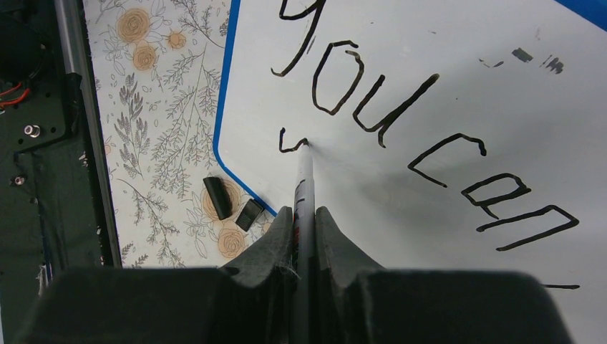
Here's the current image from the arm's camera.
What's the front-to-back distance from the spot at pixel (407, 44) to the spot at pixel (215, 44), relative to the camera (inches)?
~7.3 inches
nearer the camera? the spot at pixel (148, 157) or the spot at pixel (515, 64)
the spot at pixel (515, 64)
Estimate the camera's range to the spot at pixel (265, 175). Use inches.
~9.4 inches
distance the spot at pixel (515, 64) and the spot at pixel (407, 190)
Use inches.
~3.1 inches
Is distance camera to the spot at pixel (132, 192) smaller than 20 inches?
yes
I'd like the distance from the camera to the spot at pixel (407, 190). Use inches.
~6.6 inches
